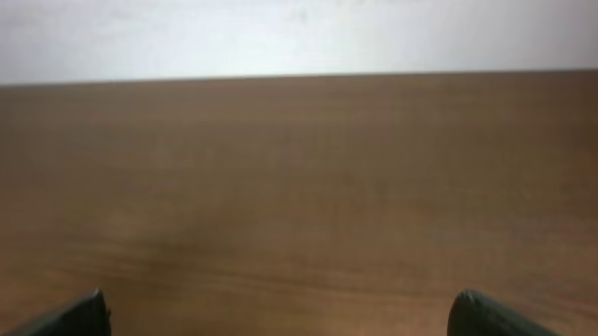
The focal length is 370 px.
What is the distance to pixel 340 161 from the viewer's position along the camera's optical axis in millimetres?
446

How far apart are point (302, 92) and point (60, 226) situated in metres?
0.38

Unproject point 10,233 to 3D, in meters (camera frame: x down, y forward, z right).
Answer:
(0.072, 0.386, -0.319)

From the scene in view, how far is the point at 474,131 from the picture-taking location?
475 millimetres

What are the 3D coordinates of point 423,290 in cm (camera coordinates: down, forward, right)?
(10.1, 30.7, 10.2)

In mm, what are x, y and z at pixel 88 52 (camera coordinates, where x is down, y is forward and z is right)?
(-209, 646, -382)

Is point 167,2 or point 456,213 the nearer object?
point 456,213

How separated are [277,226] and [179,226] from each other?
105 millimetres

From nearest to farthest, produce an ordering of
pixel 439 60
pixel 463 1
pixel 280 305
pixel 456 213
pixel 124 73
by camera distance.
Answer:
pixel 280 305
pixel 456 213
pixel 463 1
pixel 439 60
pixel 124 73

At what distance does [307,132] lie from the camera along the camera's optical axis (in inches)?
19.66

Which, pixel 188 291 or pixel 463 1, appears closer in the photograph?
pixel 188 291

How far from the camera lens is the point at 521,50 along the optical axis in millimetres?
573

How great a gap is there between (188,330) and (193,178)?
0.639 ft

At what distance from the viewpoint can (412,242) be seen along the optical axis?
0.34 m

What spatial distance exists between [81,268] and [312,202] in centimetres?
23.8

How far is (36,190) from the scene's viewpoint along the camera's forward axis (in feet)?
1.45

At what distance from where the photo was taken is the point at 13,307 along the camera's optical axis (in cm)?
31.3

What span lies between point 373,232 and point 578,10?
1.499ft

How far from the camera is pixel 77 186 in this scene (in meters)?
0.44

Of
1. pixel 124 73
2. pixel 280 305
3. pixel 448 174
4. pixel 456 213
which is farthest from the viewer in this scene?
pixel 124 73

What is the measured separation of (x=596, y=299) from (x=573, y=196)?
0.394ft

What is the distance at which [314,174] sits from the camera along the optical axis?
0.43m

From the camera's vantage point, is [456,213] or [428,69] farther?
[428,69]
